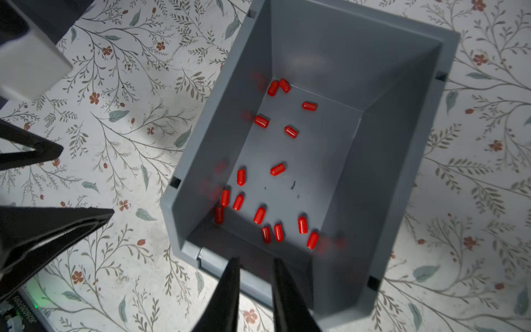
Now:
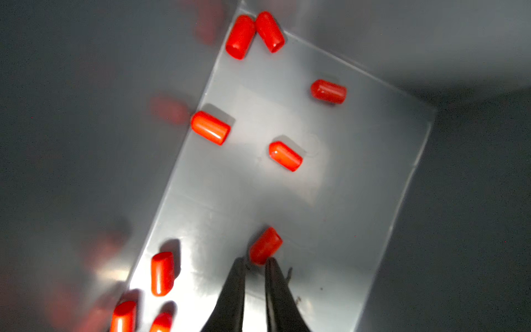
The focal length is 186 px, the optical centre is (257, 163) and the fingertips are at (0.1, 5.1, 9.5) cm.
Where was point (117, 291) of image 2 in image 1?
[222, 185]
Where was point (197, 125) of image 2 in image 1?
[256, 120]
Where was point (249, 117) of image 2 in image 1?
[276, 117]
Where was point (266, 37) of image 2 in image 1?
[283, 88]
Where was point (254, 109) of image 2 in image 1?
[278, 114]
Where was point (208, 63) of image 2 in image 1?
[260, 98]
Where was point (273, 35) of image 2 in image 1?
[285, 87]
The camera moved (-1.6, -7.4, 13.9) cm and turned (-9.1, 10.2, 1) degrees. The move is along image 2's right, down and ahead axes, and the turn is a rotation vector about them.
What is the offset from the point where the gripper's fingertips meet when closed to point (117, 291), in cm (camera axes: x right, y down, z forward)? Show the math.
Match in image 1: (222, 185)
Lens distortion: small
Corrected for the turn = (222, 185) rotated by (9.1, -10.2, -1) degrees = (187, 157)
Shift in y = 157 − 291 = -134 px
Pixels from centre = 157 − 163 = -6 px
Depth = (focal length × move down − pixels from centre × move ahead) / shift = (186 × (-7.4) − (-6) × 13.9) / (-134) = (-1376.4 − (-83.4)) / (-134) = -1293 / (-134) = 9.6 cm
Right of the camera ≈ -7.2 cm
Down from the camera ≈ 6.2 cm
Offset = (right, down, depth) − fingertips = (-7.2, 6.2, 9.6) − (0.1, 5.1, 9.5) = (-7.3, 1.1, 0.1) cm
Would closing now pinch that exact spot? no
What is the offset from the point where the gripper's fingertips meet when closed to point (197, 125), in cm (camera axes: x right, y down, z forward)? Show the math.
Match in image 1: (256, 120)
Lens distortion: small, but non-square pixels can throw off triangulation
Depth ≈ 9.2 cm
Right of the camera ≈ -3.0 cm
Down from the camera ≈ -1.7 cm
Offset = (right, down, depth) − fingertips = (-3.0, -1.7, 9.2) − (0.1, 5.1, 9.5) = (-3.1, -6.8, -0.3) cm
Would closing now pinch that exact spot? no
